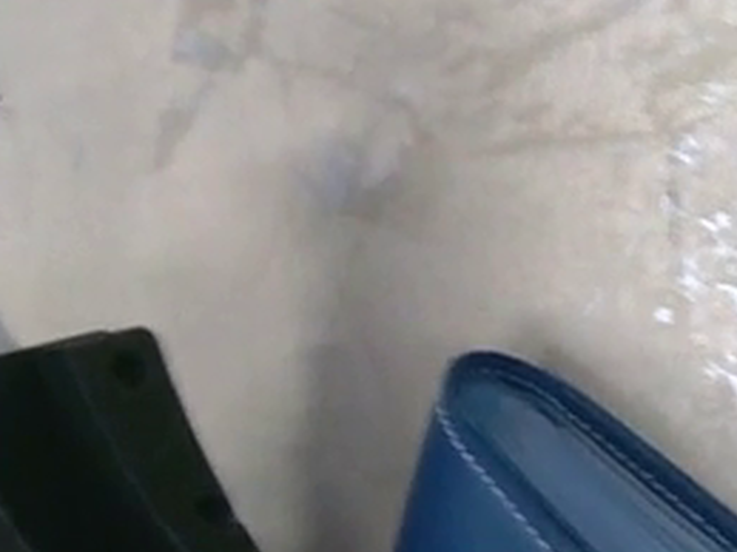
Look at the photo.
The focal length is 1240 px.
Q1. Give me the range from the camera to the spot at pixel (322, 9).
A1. 0.271m

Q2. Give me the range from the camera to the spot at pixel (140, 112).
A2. 0.350m

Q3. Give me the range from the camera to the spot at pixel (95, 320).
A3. 0.386m

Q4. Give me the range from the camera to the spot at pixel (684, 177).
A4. 0.184m

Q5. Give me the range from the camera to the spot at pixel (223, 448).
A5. 0.316m

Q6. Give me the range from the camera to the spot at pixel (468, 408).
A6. 0.202m

